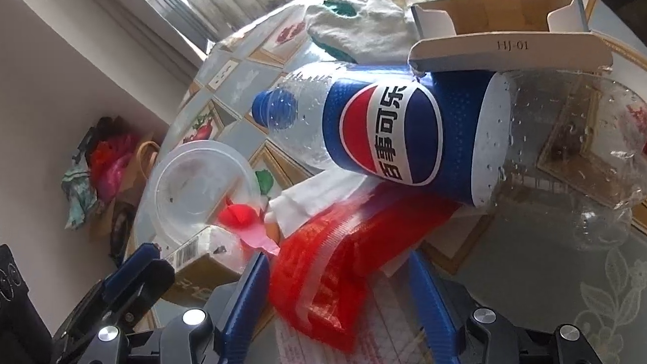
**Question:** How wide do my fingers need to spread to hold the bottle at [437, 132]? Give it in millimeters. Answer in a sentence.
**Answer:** To fit around the bottle at [437, 132], the fingers should spread 50 millimeters.

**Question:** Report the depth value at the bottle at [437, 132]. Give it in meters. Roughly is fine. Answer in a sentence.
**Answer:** In camera coordinates, the bottle at [437, 132] has a depth of 0.11 meters.

